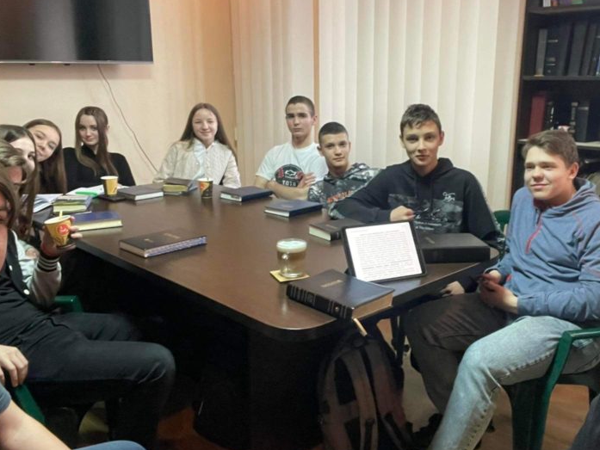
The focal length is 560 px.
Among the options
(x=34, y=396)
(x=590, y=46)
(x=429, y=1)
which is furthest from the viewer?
(x=429, y=1)

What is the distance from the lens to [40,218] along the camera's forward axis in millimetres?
2432

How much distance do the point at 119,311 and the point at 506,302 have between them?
172 cm

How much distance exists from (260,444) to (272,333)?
2.42 feet

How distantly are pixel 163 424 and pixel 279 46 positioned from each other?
2922 millimetres

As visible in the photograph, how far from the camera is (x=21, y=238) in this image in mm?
2162

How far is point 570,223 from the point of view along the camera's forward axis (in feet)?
5.93

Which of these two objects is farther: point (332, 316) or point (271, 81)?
point (271, 81)

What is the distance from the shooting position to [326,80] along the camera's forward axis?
3.94m

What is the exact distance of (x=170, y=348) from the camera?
7.64 feet

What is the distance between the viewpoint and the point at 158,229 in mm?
2272

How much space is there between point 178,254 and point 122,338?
0.40m

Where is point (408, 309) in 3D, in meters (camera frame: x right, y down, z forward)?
(0.40, 0.31, 2.07)

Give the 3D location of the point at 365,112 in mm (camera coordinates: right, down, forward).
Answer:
(440, -754, 3712)

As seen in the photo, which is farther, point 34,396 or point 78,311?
point 78,311

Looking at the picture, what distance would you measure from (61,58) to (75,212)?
5.95 feet

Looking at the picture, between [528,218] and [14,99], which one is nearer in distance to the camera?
[528,218]

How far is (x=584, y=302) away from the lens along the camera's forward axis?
1643 millimetres

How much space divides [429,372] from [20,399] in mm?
1238

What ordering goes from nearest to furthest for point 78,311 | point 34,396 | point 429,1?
point 34,396, point 78,311, point 429,1

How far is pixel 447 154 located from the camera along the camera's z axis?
3.32 meters

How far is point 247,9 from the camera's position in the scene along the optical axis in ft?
14.6

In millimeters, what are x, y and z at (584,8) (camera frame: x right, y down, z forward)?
(1329, -1015, 2542)
